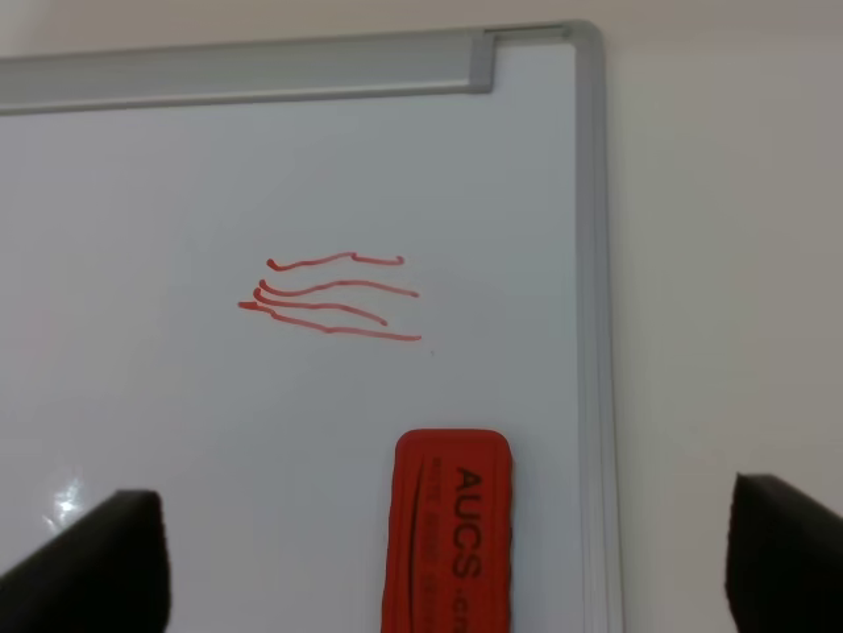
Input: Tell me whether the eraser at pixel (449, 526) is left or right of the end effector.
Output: right
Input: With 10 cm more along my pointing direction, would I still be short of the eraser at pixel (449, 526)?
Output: yes
